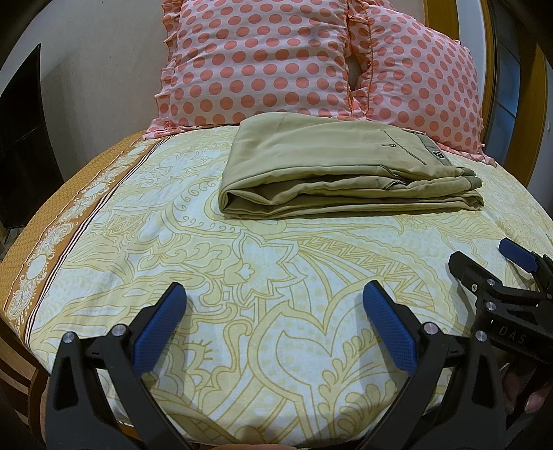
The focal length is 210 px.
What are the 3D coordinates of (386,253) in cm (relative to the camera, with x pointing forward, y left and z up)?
(13.6, -7.9, -1.9)

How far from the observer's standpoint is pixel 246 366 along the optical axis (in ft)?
0.28

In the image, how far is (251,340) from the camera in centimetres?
9.5

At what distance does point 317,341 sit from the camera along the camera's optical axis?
9.4 centimetres

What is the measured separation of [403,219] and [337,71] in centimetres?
38.8

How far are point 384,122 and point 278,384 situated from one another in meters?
0.50

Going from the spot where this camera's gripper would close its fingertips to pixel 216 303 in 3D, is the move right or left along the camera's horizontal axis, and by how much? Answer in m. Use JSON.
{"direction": "left", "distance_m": 0.032}

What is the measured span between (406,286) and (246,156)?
190 millimetres

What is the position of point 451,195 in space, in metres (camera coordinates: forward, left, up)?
(0.179, -0.199, 0.036)

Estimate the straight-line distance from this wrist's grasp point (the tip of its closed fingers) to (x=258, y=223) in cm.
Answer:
5.0

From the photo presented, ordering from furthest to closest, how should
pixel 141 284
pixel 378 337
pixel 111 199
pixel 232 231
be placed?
pixel 111 199 → pixel 232 231 → pixel 141 284 → pixel 378 337

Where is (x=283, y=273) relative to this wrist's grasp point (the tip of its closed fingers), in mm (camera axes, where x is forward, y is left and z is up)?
(-4, -5, 7)

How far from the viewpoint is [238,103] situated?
374mm

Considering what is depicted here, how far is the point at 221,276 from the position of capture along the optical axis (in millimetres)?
124

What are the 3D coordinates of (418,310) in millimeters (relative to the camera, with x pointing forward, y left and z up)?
(99, -86, -50)

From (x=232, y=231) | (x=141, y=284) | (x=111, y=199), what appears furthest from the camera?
(x=111, y=199)

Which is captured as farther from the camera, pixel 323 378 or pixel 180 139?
pixel 180 139

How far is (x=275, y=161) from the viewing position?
17.6cm

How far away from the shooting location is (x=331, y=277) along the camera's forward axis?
124 mm

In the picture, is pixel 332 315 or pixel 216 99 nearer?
pixel 332 315

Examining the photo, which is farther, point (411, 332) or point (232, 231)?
point (232, 231)

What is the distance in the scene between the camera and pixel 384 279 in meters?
0.12

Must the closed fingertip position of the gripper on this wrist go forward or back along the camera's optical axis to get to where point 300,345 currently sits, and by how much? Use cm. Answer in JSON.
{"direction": "back", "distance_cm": 3.8}

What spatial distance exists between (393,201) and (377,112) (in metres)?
0.35

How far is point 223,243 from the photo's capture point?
5.70 inches

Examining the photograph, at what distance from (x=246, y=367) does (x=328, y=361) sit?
1.54 inches

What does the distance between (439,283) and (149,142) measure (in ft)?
1.67
